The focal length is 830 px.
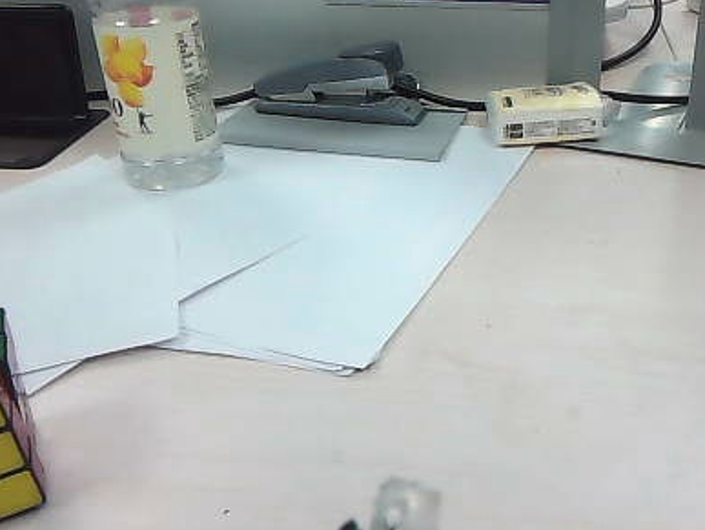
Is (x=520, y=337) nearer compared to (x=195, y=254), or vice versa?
(x=520, y=337)

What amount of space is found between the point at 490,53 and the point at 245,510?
434mm

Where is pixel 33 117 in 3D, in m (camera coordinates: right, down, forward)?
(-0.254, -0.119, 0.694)

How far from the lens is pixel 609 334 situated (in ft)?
1.273

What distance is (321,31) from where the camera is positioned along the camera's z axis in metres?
0.669

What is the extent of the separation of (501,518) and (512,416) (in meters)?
0.054

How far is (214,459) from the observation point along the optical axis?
1.115ft

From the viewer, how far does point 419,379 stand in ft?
1.217

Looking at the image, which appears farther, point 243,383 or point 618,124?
point 618,124

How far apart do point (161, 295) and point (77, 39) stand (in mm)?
355

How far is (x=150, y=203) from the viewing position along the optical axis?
0.543 meters

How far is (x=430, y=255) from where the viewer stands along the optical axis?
462 millimetres

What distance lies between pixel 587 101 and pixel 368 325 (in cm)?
26.8

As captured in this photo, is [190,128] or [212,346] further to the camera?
[190,128]

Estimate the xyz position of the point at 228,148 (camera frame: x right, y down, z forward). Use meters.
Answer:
(-0.090, -0.086, 0.615)

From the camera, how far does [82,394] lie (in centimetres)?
38.3

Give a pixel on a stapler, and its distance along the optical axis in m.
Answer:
[339,84], 0.638 m

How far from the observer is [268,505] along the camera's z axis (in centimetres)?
31.7
